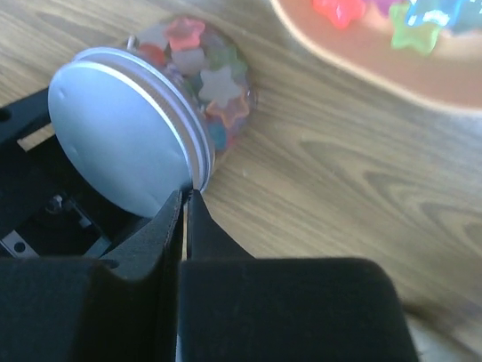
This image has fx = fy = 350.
Input: In the approach direction, what's the distance between the fingertips and the jar? No need to be exact. Say it as you would aloud.
Output: two centimetres
Input: how far sideways is the silver lid from the tool tip
No need to be exact. Say it as you would aloud.
Output: two centimetres to the left
Input: If the end effector travels 4 centimetres straight along where it's pointed, does it stop short of the silver lid? Reply YES or NO.
Output: NO
Input: Which side would I find the jar on relative to my fingers, left or right?
Output: left
